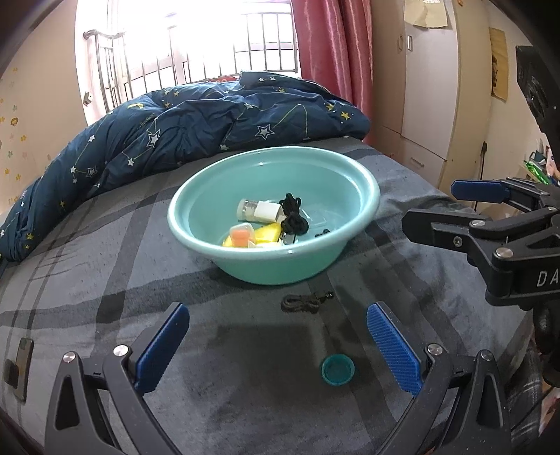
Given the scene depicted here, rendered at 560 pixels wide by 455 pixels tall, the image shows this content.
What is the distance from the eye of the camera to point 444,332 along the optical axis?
17.0 cm

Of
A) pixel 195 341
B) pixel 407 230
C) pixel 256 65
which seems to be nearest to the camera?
pixel 407 230

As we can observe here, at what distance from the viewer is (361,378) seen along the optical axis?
16.1 cm

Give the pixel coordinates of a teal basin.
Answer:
(364, 195)

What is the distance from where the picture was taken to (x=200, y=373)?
7.04 inches

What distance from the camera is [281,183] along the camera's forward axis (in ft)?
1.236

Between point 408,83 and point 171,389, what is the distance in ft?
4.681

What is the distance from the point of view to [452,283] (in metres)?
0.212

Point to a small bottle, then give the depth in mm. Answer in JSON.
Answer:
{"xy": [259, 210], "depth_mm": 334}

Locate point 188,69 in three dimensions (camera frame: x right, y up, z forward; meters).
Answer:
(-0.728, 1.432, 1.238)

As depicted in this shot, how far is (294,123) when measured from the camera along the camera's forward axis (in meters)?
0.569

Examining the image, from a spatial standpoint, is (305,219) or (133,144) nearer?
(305,219)

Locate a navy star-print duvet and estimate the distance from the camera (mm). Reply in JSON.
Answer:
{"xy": [196, 133], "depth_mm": 561}

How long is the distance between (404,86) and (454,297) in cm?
120.4

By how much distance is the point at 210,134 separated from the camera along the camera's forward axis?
56.5cm

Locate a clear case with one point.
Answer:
(242, 235)

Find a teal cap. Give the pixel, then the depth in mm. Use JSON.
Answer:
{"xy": [336, 369], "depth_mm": 172}

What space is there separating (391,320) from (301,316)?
14.5 cm

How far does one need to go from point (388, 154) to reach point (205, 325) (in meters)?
1.420

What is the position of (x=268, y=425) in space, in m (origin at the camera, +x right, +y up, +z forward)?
(-0.007, -0.159, 0.137)

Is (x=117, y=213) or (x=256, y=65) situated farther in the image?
(x=256, y=65)

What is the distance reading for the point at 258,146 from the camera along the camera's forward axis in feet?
2.009

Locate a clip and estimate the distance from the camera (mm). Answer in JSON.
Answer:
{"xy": [306, 300], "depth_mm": 219}
